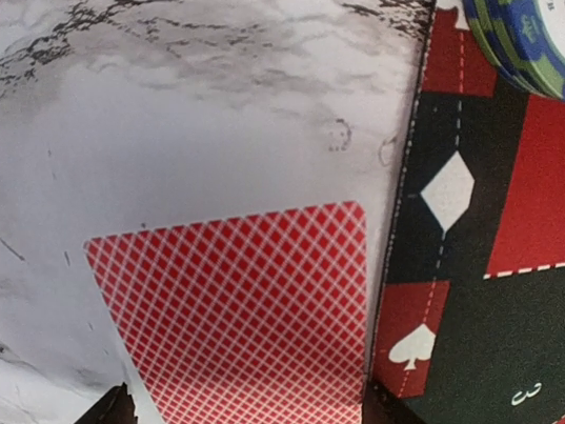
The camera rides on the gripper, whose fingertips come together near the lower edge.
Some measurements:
Question: How far is the red-backed card located at (238, 314) from the tool's pointing line, up or down, in the wrist camera image in cm? Leave out the unit. Positive means up.
Answer: 3.3

Question: Sideways move to line up with the red-backed card located at (238, 314), please. [cm] Leave out the unit. Count right as positive.
Answer: -0.2

